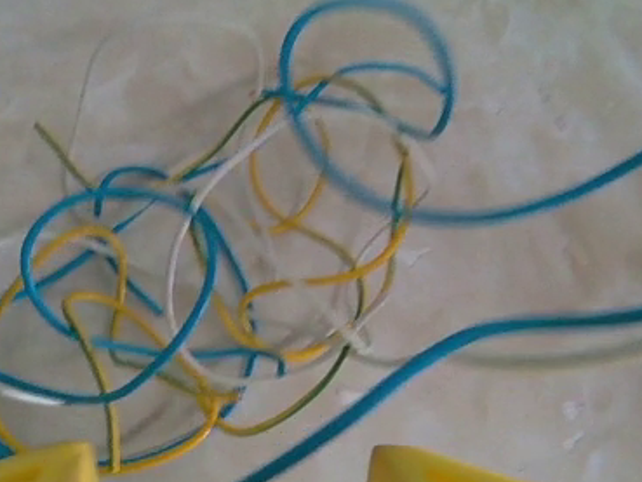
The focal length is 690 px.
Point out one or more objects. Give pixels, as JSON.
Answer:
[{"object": "blue cable", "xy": [256, 475]}]

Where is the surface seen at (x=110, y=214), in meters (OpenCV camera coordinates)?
(-0.055, -0.007, 0.174)

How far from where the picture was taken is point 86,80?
0.185 metres

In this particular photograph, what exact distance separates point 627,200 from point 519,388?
0.371ft

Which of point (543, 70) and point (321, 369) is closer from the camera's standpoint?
point (321, 369)

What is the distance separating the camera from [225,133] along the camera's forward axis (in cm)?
20.4

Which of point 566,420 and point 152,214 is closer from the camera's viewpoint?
point 152,214

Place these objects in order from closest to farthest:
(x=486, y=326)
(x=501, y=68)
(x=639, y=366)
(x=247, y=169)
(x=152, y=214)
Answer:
(x=152, y=214) → (x=247, y=169) → (x=486, y=326) → (x=639, y=366) → (x=501, y=68)

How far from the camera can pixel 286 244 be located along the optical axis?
0.199 metres

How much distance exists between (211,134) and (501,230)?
0.110 meters

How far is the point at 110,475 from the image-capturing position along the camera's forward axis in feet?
0.490

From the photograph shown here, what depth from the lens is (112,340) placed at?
161 mm

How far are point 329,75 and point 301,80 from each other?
0.042 feet

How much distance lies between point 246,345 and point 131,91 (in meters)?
0.080

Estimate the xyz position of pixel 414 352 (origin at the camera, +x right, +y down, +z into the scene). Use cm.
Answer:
(2.7, 3.3, 20.8)

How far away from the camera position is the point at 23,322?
0.497 ft

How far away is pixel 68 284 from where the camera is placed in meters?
0.161

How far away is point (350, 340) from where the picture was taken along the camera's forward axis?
19.4 centimetres
